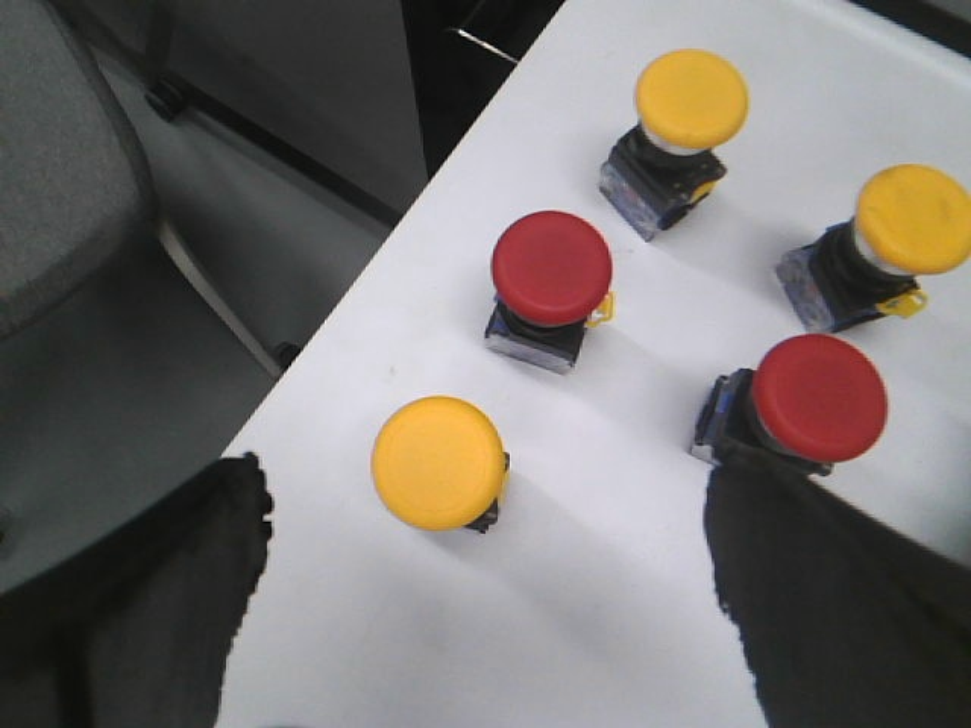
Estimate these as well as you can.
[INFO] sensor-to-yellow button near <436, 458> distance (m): 0.211
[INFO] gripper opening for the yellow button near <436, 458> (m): 0.038
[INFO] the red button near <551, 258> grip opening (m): 0.037
